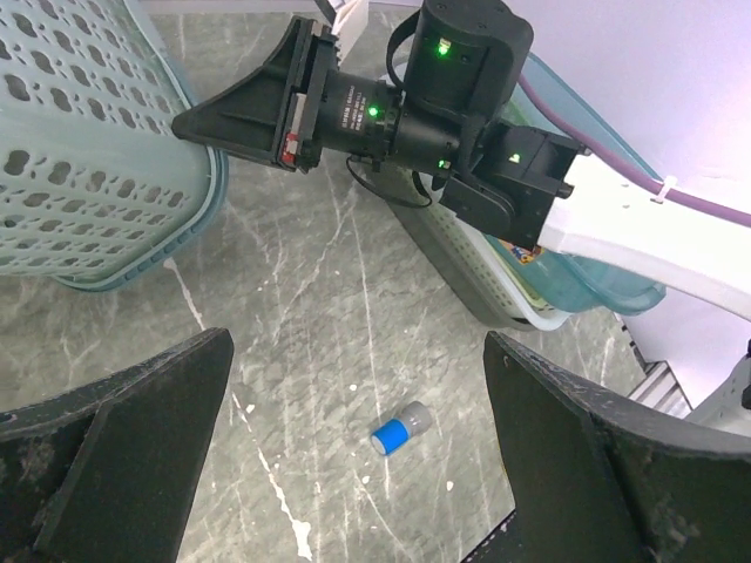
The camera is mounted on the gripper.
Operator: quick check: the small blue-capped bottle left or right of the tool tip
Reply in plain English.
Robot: It's right for the small blue-capped bottle.
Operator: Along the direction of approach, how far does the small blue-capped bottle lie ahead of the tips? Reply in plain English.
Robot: 0.124 m more.
